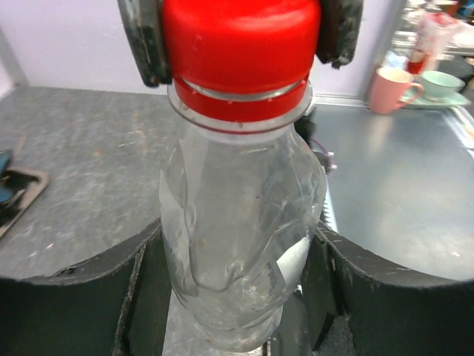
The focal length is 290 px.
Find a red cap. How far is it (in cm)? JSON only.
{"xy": [229, 46], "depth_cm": 4.9}
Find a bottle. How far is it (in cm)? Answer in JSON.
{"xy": [242, 181], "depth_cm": 7.7}
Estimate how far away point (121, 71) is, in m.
0.818
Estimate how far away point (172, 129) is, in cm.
71.1
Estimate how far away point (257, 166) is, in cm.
7.5
